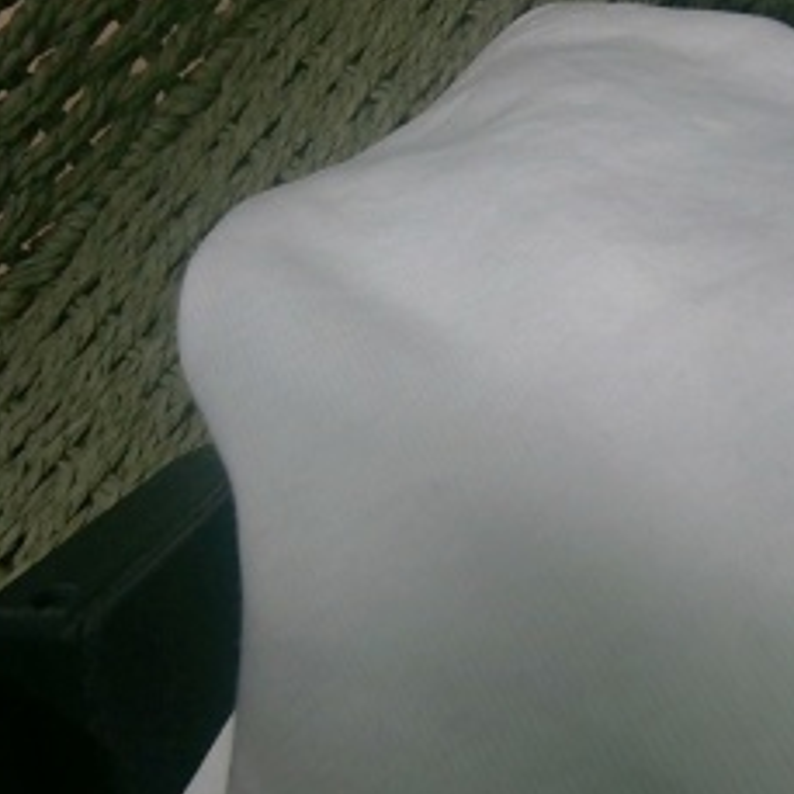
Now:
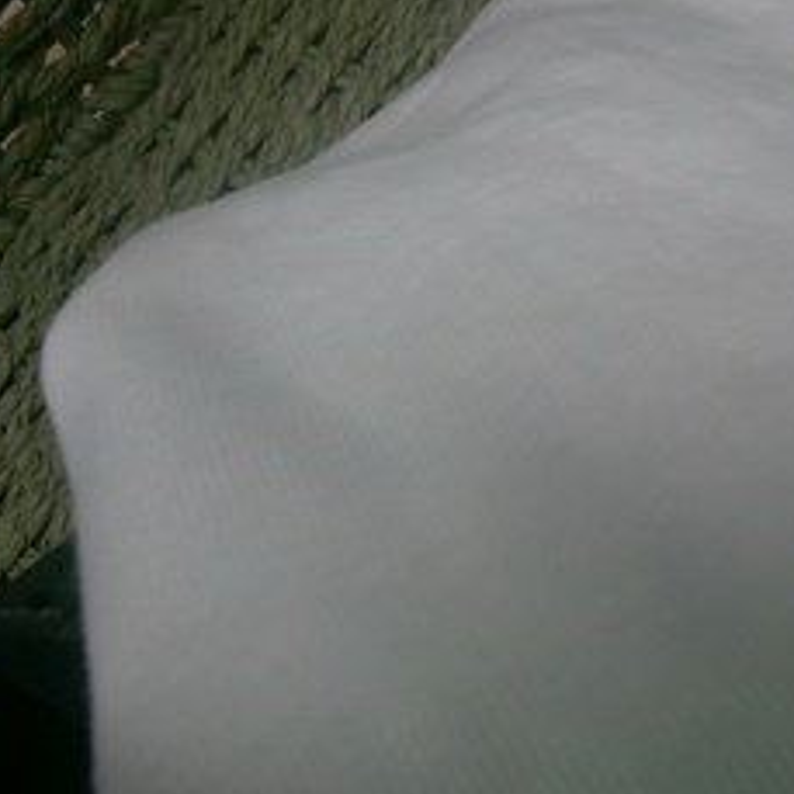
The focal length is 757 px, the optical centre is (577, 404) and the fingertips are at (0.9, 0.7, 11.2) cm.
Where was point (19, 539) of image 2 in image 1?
[102, 465]
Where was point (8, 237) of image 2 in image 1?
[91, 218]
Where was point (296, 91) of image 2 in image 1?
[337, 102]
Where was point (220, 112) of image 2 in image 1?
[272, 118]
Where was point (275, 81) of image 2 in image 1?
[320, 93]
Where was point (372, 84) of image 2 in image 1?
[402, 98]
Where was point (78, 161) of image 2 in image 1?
[150, 156]
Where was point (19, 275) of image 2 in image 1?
[99, 250]
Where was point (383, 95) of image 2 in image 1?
[411, 106]
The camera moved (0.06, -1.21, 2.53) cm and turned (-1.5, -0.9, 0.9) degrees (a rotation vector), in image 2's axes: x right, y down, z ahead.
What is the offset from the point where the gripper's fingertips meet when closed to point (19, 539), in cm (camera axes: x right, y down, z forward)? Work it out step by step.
Match in image 1: (102, 465)
Lens distortion: small
Without the rotation = (102, 465) rotated by (1.5, 0.9, -0.9) degrees = (120, 452)
Shift in x = 120 - 19 = 101 px
Pixels from centre = 120 - 577 = -457 px
Depth = (focal length × move right - pixels from centre × move ahead) / shift = (757 × 0.06 - (-457) × 2.53) / 101 = (45.42 - (-1156.21)) / 101 = 1201.63 / 101 = 11.9 cm
Right of the camera ≈ -8.9 cm
Down from the camera ≈ 2.2 cm
Offset = (right, down, depth) - fingertips = (-8.9, 2.2, 11.9) - (0.9, 0.7, 11.2) = (-9.8, 1.5, 0.7) cm
Between the fingers? no
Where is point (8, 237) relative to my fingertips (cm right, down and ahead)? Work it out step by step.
Match in image 1: (91, 218)
Lens distortion: small
Without the rotation = (91, 218) rotated by (1.5, 0.9, -0.9) degrees = (101, 206)
Shift in x = 101 - 8 = 93 px
Pixels from centre = 101 - 577 = -476 px
Depth = (focal length × move right - pixels from centre × move ahead) / shift = (757 × 0.06 - (-476) × 2.53) / 93 = (45.42 - (-1204.28)) / 93 = 1249.7 / 93 = 13.4 cm
Right of the camera = (x - centre x) × depth / focal length = (8 - 577) × 13.4 / 757 = -10.1 cm
Down from the camera = (y - centre y) × depth / focal length = (237 - 404) × 13.4 / 757 = -3.0 cm
Offset = (right, down, depth) - fingertips = (-10.1, -3.0, 13.4) - (0.9, 0.7, 11.2) = (-11.0, -3.7, 2.2) cm
Between the fingers? no
